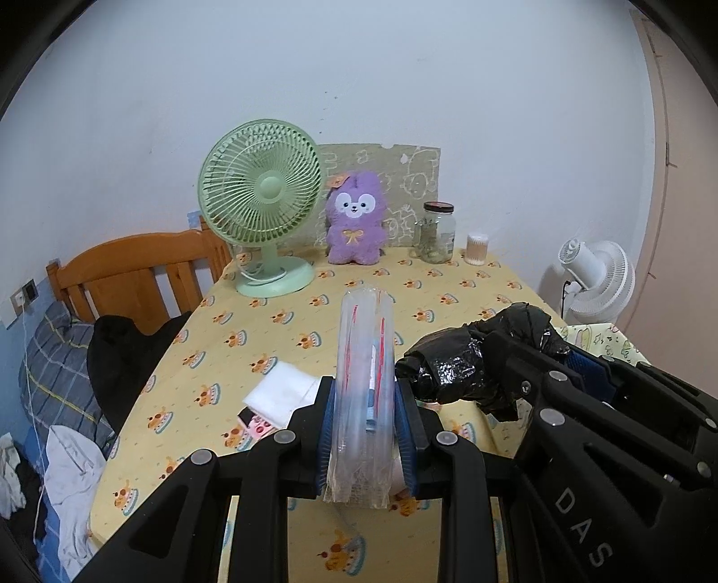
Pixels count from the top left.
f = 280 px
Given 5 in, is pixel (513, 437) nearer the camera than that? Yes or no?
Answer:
no
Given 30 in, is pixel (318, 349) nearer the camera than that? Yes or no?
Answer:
yes
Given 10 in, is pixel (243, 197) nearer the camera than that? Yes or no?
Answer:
no
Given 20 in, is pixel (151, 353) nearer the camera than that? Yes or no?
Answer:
no
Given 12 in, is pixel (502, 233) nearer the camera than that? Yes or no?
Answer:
no
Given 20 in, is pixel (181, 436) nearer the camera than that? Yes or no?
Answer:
yes
